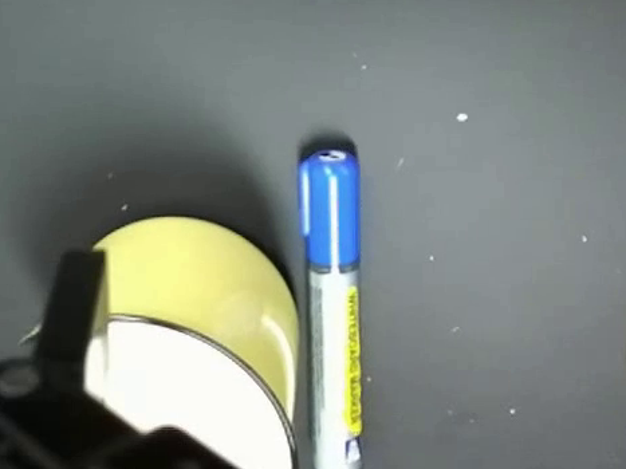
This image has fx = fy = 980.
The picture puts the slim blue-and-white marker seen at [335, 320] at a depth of 14.0 inches.
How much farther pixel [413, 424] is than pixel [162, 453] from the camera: 11.7 inches.
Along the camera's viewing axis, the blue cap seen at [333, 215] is 13.4 inches out.
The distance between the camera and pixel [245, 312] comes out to 12.3 inches.
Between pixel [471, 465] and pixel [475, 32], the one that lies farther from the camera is pixel [471, 465].
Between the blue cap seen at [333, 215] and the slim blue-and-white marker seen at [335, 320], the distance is 1.6 inches.
